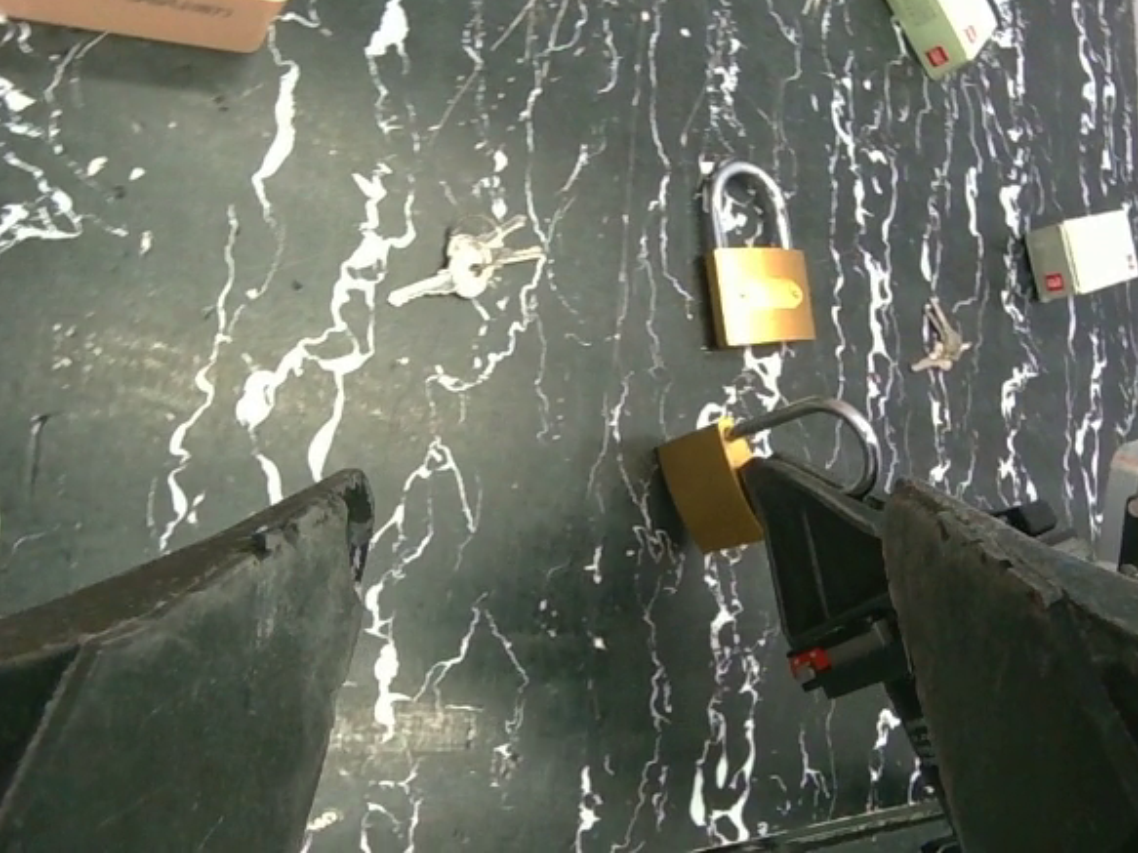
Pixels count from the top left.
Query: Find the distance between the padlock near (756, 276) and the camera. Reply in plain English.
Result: About 17.3 inches.
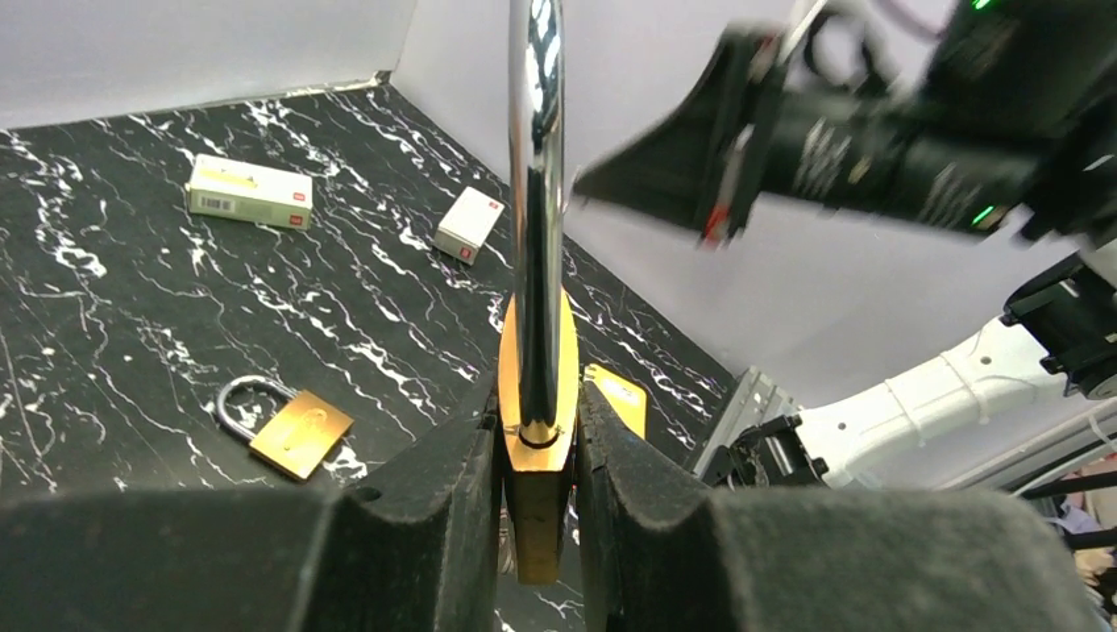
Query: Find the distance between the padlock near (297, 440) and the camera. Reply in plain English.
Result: About 17.6 inches.
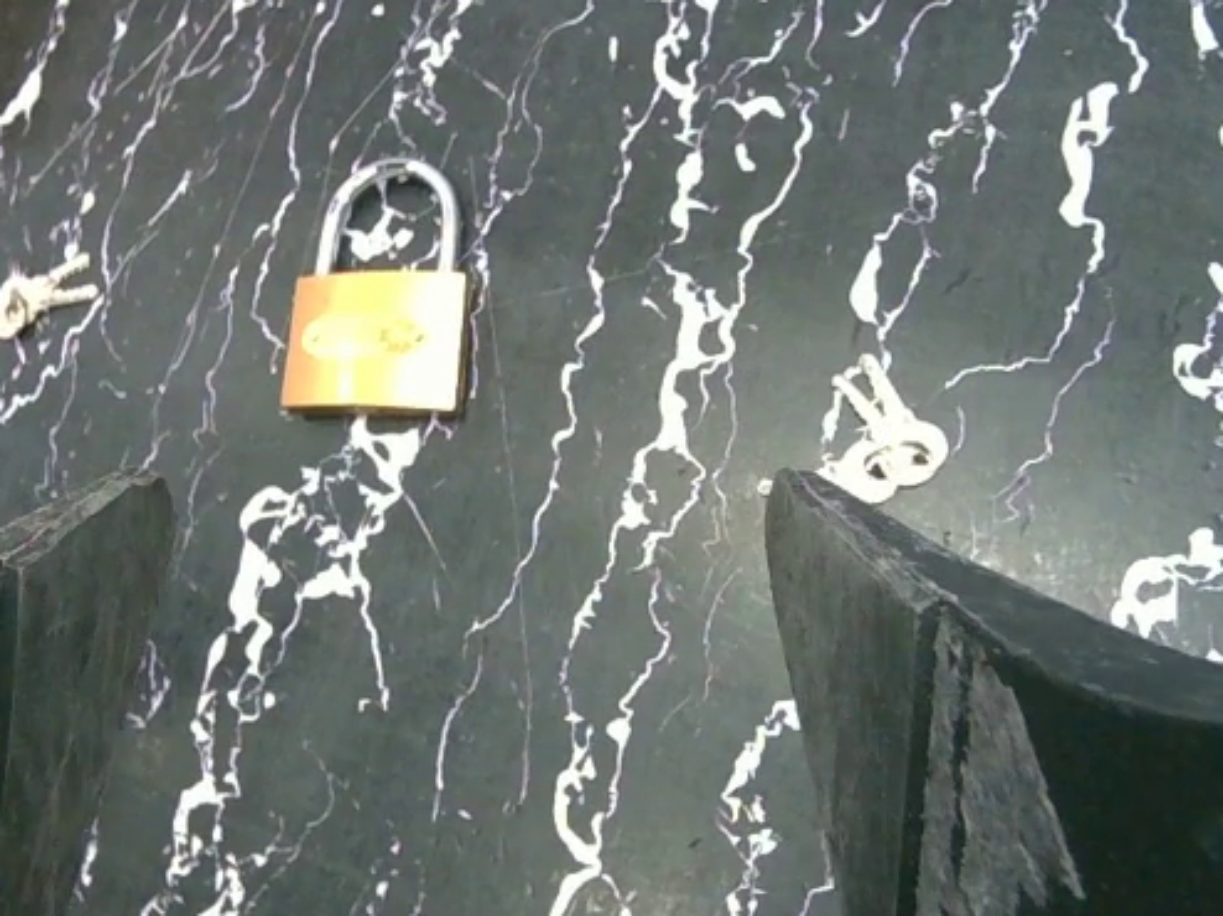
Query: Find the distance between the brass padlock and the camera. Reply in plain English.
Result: About 15.2 inches.
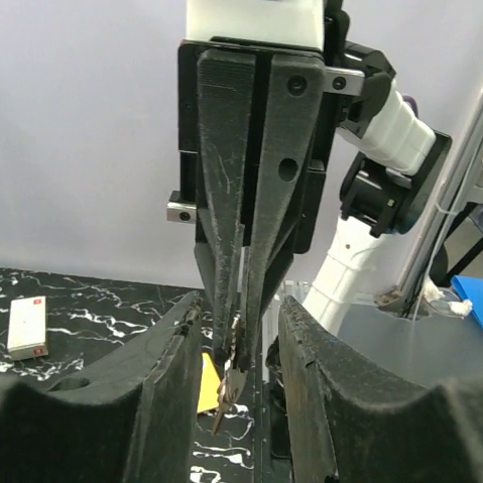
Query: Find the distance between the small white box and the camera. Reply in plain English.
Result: About 28.2 inches.
